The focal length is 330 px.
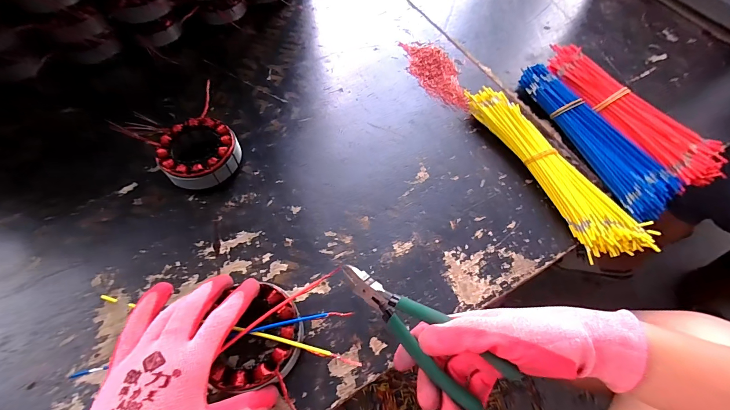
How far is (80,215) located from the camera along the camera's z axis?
0.363m

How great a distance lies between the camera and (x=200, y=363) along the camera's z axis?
0.221 metres

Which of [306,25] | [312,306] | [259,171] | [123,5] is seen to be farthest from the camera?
[306,25]

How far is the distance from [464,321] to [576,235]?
227 millimetres

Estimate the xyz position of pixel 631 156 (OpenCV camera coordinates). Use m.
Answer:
(0.336, -0.062, 0.412)

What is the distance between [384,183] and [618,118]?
327 millimetres

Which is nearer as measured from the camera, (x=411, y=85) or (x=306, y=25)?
(x=411, y=85)

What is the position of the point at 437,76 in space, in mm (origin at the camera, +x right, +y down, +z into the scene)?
(109, -192, 491)

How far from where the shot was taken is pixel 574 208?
0.368 m

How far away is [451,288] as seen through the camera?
1.108 feet

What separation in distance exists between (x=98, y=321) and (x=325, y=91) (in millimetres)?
377

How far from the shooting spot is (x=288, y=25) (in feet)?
1.815

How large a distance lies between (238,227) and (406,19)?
0.444m

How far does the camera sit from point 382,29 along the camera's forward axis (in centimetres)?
54.5

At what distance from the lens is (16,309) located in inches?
12.25

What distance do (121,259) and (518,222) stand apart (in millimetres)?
437

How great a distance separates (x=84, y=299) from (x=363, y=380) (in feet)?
0.920

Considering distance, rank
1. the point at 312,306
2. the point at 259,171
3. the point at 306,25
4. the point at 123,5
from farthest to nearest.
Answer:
the point at 306,25 > the point at 123,5 > the point at 259,171 > the point at 312,306

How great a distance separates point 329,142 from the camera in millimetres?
434

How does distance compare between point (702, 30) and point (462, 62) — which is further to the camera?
point (702, 30)

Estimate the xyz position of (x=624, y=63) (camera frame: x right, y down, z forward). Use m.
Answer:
(0.422, -0.230, 0.532)

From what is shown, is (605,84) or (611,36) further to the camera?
(611,36)

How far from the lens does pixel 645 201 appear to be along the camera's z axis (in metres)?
0.385
